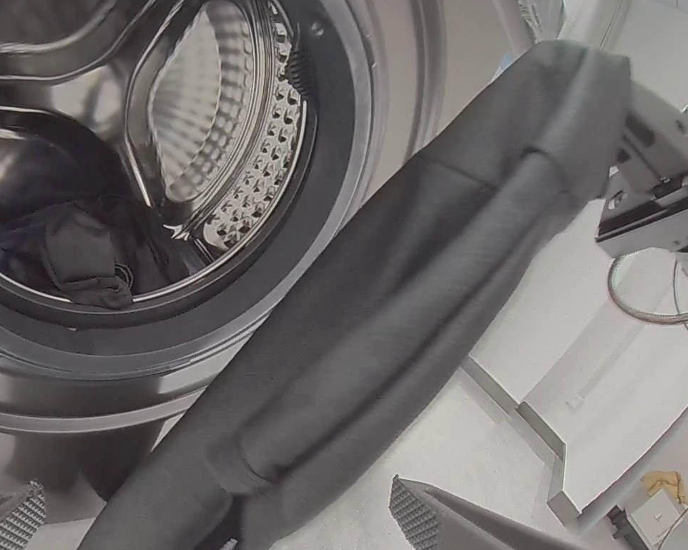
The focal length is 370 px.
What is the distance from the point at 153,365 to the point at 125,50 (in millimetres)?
359

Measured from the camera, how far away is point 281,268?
12.88 inches

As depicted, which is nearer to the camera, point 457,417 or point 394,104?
point 394,104

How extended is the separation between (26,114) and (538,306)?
2.457 m

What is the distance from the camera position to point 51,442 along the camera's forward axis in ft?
0.755

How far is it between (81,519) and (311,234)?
461mm

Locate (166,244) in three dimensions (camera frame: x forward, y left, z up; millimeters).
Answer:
(397, 203, 38)

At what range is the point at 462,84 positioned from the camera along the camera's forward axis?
316 millimetres

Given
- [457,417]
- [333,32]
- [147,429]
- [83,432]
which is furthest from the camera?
[457,417]

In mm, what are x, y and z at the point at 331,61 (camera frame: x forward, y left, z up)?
(243, 1, 146)

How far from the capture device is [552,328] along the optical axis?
215.5cm

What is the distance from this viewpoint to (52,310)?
0.770 ft

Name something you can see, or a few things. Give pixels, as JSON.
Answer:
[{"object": "cloth", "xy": [367, 327]}]

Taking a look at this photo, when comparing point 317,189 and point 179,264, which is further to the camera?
point 179,264

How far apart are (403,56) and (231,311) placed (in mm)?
247

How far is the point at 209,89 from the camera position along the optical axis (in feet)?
1.515

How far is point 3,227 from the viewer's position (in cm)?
32.4

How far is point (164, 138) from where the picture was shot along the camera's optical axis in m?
0.444
